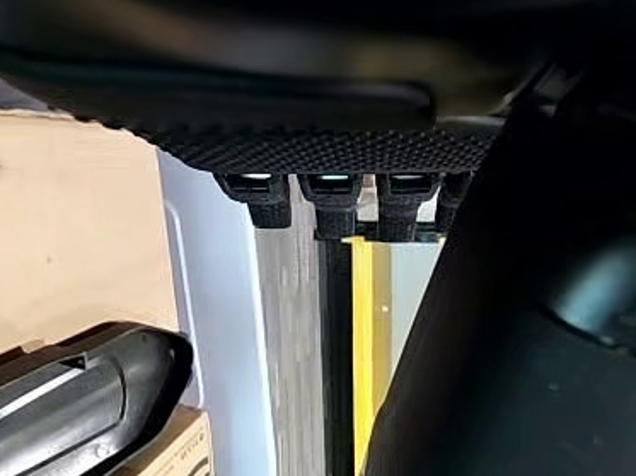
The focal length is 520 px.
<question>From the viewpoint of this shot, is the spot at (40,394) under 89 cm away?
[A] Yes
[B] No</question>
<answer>[A]</answer>
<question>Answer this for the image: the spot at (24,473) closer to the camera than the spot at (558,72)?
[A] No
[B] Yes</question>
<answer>[A]</answer>
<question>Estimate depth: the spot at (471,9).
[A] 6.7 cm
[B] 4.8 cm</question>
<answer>[B]</answer>
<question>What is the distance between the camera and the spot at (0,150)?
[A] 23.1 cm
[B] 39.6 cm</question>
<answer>[B]</answer>
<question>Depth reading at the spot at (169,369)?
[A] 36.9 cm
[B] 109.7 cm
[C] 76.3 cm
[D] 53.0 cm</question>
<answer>[D]</answer>
